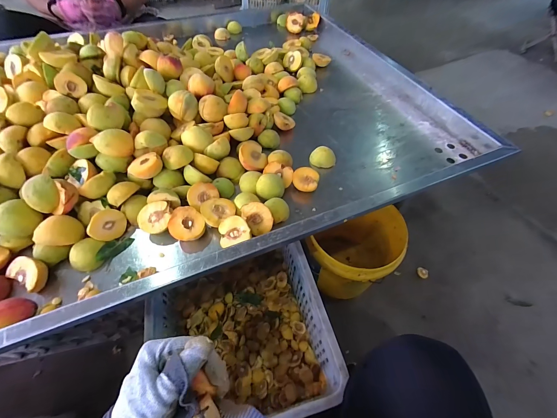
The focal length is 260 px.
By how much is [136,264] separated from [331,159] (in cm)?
46.2

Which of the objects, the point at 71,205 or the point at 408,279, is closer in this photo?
the point at 71,205

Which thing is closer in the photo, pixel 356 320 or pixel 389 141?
pixel 389 141

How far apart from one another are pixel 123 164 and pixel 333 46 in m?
0.91

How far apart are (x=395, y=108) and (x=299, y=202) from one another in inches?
18.77

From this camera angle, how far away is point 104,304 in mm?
376

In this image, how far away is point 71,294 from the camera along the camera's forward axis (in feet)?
1.47

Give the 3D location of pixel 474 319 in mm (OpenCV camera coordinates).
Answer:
(607, 342, 806)

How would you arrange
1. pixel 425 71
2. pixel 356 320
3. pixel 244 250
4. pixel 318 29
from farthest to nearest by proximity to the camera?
pixel 425 71 > pixel 318 29 > pixel 356 320 > pixel 244 250

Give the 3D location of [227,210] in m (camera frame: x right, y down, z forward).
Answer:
(-0.100, 0.003, 0.505)

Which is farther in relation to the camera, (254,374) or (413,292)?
(413,292)

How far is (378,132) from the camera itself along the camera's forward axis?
711 millimetres

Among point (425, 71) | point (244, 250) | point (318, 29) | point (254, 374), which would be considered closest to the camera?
point (244, 250)

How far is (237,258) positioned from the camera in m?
0.42

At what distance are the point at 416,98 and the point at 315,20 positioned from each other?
582mm

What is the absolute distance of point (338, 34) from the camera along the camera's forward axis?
992 millimetres

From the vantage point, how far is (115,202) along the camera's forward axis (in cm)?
49.4

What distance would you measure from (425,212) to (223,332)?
2.722 feet

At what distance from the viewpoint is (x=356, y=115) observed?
744mm

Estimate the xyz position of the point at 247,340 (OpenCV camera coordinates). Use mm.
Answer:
(-79, 335, 664)

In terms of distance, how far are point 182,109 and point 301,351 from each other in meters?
0.64

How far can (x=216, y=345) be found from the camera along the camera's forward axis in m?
0.65

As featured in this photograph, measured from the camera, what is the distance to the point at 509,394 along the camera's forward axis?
689 mm
